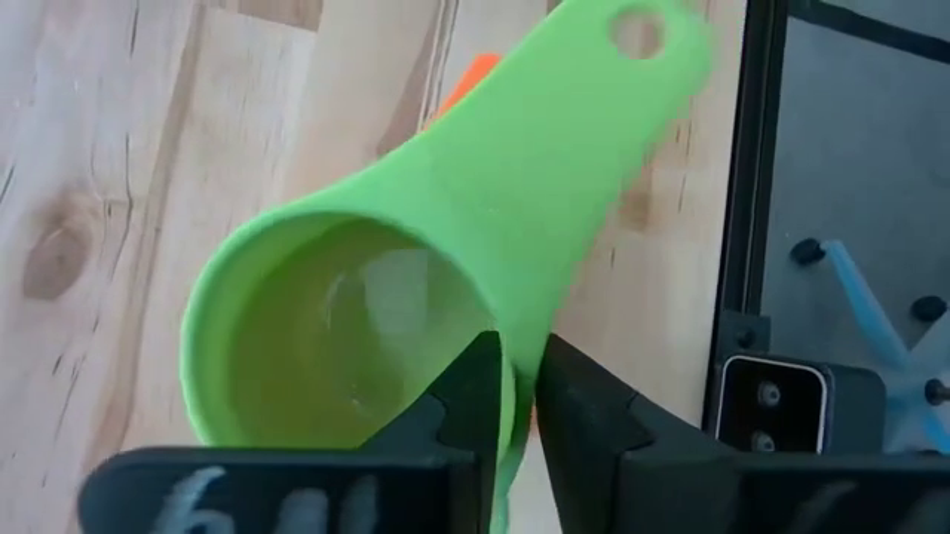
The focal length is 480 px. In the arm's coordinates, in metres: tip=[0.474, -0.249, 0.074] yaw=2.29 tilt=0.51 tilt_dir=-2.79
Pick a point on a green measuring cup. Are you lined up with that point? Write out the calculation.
Green measuring cup: pixel (420, 257)
Going straight down, the gripper lands at: (466, 346)
Error right in the image: about -0.021 m
Error up in the image: about 0.028 m
Image right, in the arm's axes = (cos(yaw), sin(yaw)) = (cos(2.29), sin(2.29)) = (-0.659, 0.752)
Image up, in the arm's axes = (-sin(yaw), cos(yaw)) = (-0.752, -0.659)
Move = error right * image right + error up * image up = -0.021 * (-0.659, 0.752) + 0.028 * (-0.752, -0.659) = (-0.007, -0.034) m
Target = tip + move = (0.474, -0.249) + (-0.007, -0.034) = (0.467, -0.283) m
Length of the move = sqrt((-0.007)^2 + (-0.034)^2) = 0.035 m
Lined up (within 0.02 m)? 0.035 >= 0.02, so no
